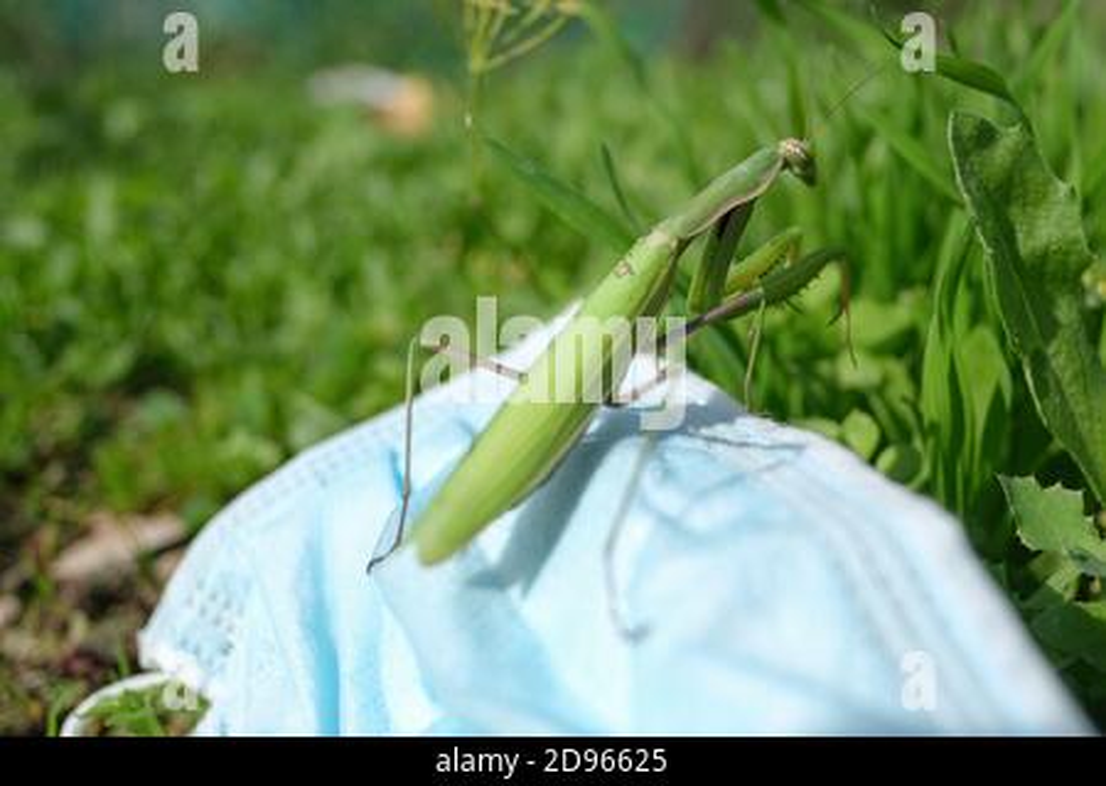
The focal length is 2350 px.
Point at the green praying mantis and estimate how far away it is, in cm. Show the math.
Position in the image: (600, 354)
Endpoints: (369, 566), (812, 158)
Apparent span = sqrt((812 - 369)^2 + (566 - 158)^2) = 602 px
Actual span: about 8.3 cm
Depth = focal length * actual span / apparent span = 2350 * 8.3 / 602 = 32.4 cm
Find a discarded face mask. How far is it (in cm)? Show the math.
Position in the image: (541, 595)
Endpoints: (173, 588), (1006, 603)
Apparent span = sqrt((1006 - 173)^2 + (603 - 588)^2) = 833 px
Actual span: about 10.9 cm
Depth = focal length * actual span / apparent span = 2350 * 10.9 / 833 = 30.8 cm
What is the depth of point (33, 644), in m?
0.445
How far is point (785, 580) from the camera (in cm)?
28.9
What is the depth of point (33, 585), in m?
0.467
